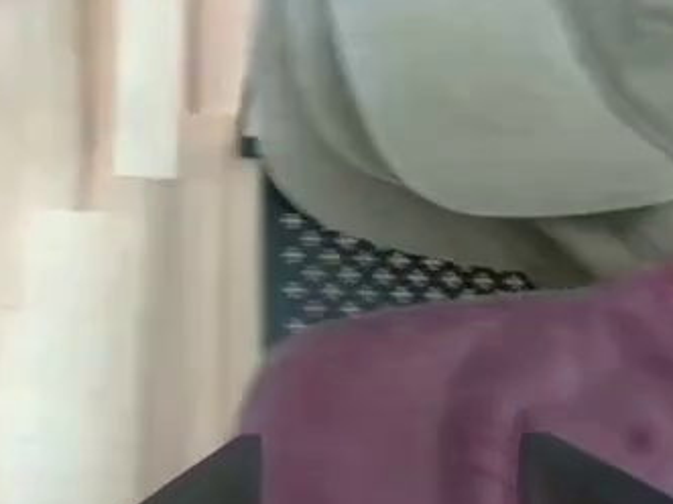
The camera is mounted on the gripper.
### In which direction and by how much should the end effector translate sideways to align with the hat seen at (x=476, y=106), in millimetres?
Right by 37 millimetres.

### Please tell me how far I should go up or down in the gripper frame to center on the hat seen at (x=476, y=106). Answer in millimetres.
Up by 54 millimetres.

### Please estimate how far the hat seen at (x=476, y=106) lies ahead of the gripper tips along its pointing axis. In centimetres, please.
14.7 centimetres.

